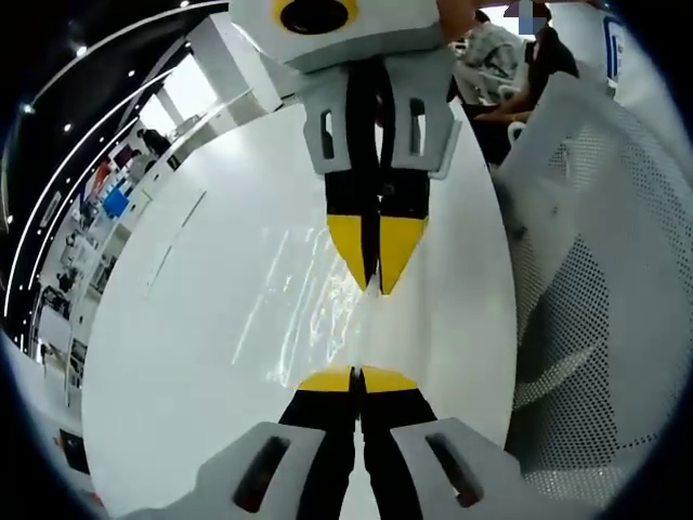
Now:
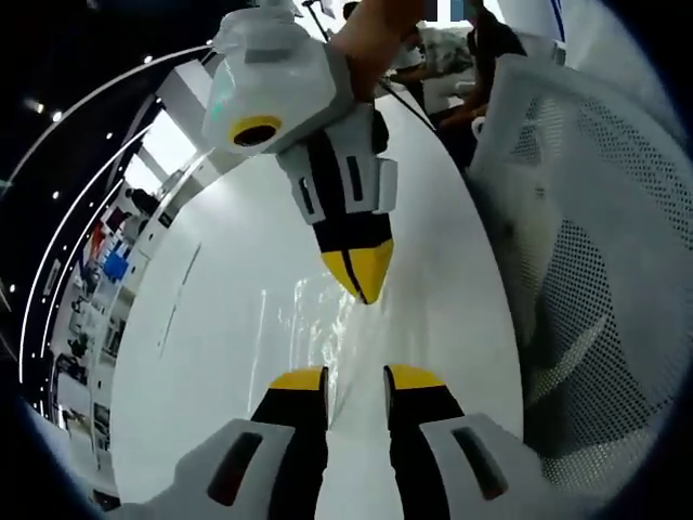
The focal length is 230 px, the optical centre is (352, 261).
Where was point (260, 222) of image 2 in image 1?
[273, 177]
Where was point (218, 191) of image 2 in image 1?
[232, 140]
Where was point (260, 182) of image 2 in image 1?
[278, 138]
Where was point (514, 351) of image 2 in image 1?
[511, 358]
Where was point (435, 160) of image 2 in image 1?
[465, 152]
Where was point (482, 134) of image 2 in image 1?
[519, 139]
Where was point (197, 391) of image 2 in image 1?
[180, 342]
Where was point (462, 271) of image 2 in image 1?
[476, 267]
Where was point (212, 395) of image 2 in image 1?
[195, 349]
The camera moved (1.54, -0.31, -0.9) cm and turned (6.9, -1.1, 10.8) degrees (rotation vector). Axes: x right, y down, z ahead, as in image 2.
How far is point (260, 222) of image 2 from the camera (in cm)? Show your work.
Same point in image 1: (273, 177)
Lens distortion: too large to triangulate
Depth by eye ≈ 40.1 cm
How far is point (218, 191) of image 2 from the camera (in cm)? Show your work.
Same point in image 1: (232, 140)
Lens distortion: too large to triangulate
Depth by eye ≈ 71.7 cm
